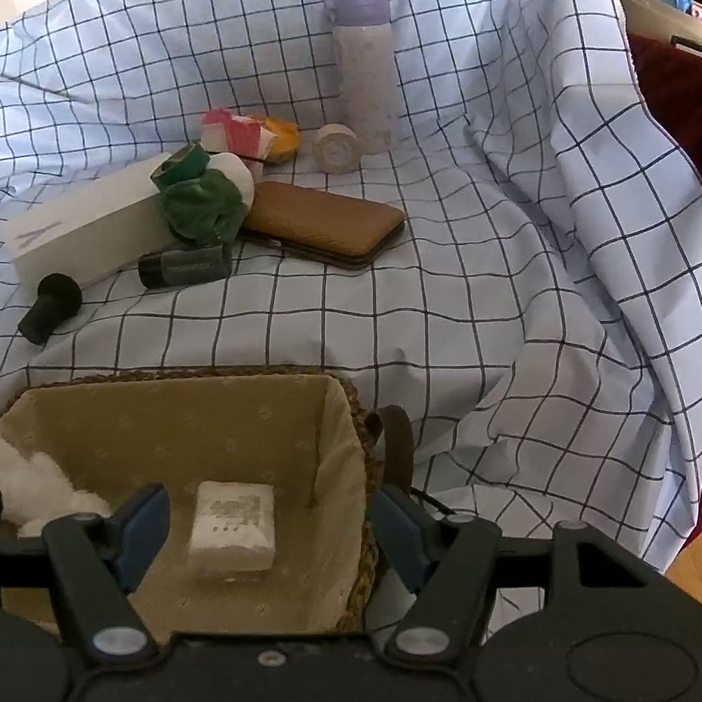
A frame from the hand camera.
estimated width of the small white wrapped pack (centimetres)	5
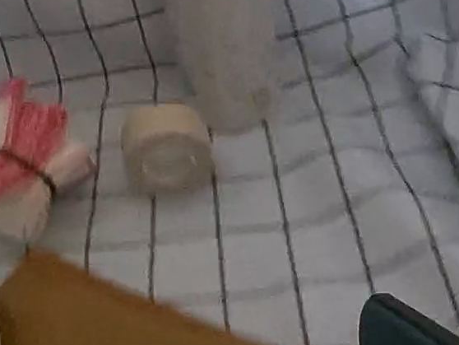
estimated width of the beige tape roll (centimetres)	5
